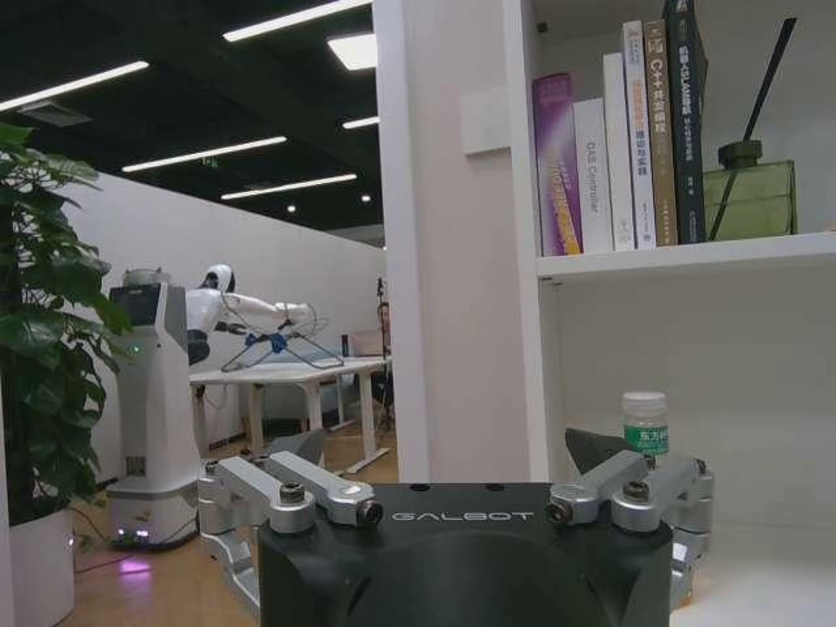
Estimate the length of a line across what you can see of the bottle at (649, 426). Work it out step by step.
True size: about 3.9 cm
Opposite edges: (623, 428), (666, 426)
Apparent size = sqrt((666 - 623)^2 + (428 - 426)^2) = 43 px
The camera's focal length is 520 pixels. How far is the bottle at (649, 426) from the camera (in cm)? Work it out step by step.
Depth = focal length * true size / apparent size = 520 * 3.9 / 43 = 47.2 cm
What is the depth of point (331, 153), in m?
6.631
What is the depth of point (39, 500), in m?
1.881
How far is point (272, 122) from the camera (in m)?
6.069
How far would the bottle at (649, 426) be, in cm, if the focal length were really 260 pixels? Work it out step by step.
Depth = focal length * true size / apparent size = 260 * 3.9 / 43 = 23.6 cm
